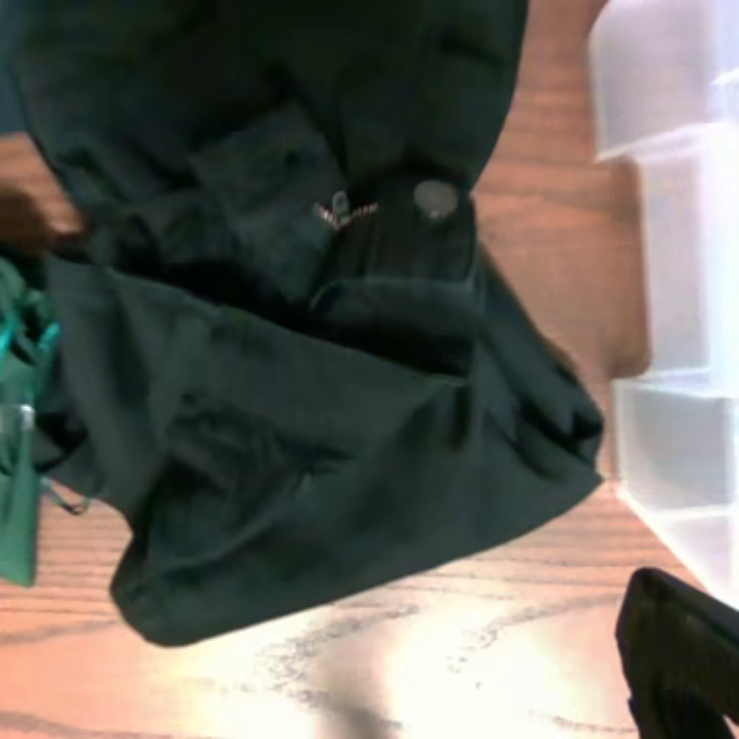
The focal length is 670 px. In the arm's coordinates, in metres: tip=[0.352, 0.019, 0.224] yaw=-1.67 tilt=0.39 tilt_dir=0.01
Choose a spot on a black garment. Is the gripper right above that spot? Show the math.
Black garment: pixel (333, 428)
Spot straight below the gripper: (302, 428)
Offset right in the image: about 0.012 m
Offset up in the image: about 0.000 m
Image right, in the arm's axes = (cos(yaw), sin(yaw)) = (cos(-1.67), sin(-1.67)) = (-0.099, -0.995)
Image up, in the arm's axes = (-sin(yaw), cos(yaw)) = (0.995, -0.099)
Move = offset right * image right + offset up * image up = 0.012 * (-0.099, -0.995) + 0.000 * (0.995, -0.099) = (-0.001, -0.012) m
Goal = tip + move = (0.352, 0.019) + (-0.001, -0.012) = (0.351, 0.007) m
Distance to move = sqrt((-0.001)^2 + (-0.012)^2) = 0.012 m
Lined up (within 0.02 m)? 0.012 < 0.02, so yes
